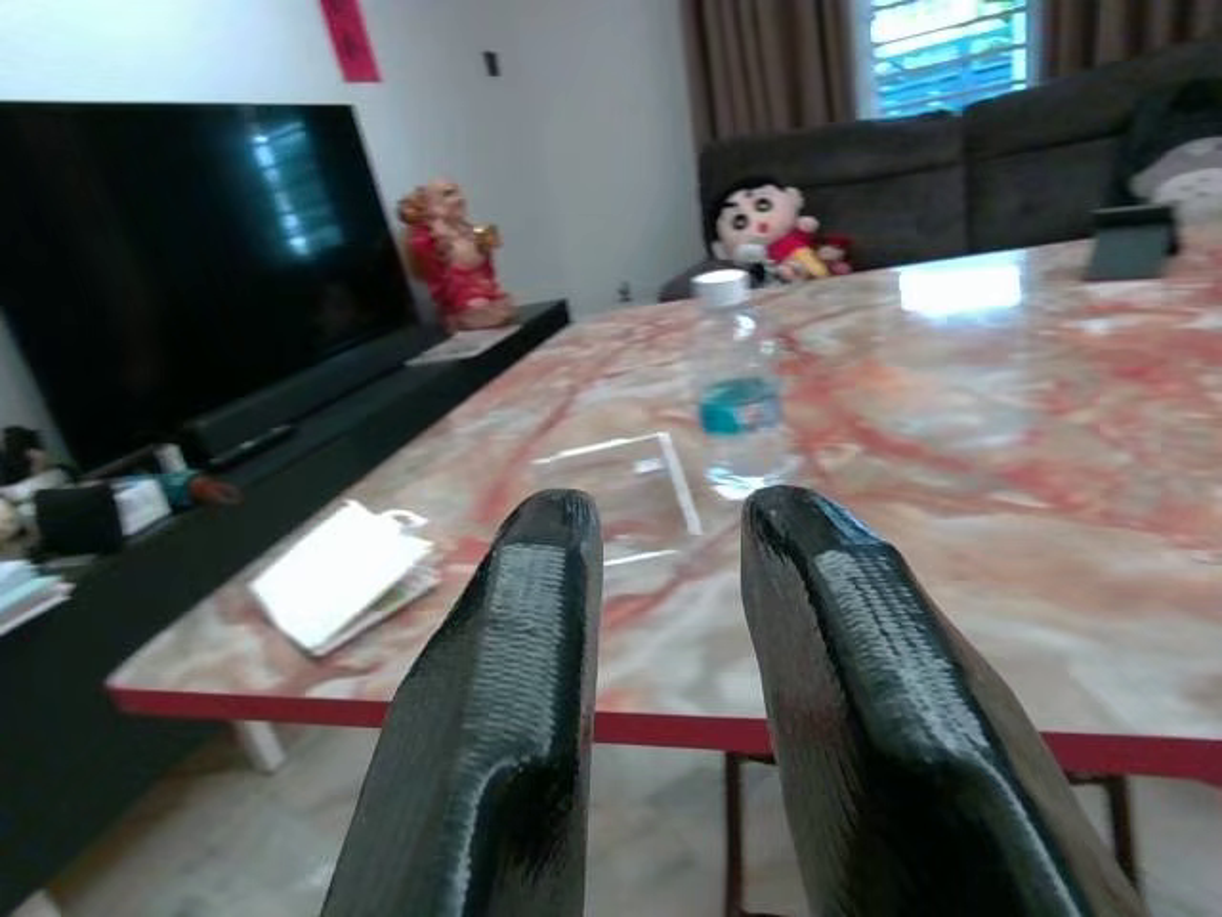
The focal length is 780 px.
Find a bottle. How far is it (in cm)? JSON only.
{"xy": [749, 459], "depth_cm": 46.1}
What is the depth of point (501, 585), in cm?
6.9
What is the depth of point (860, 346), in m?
0.730
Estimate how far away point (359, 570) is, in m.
0.455
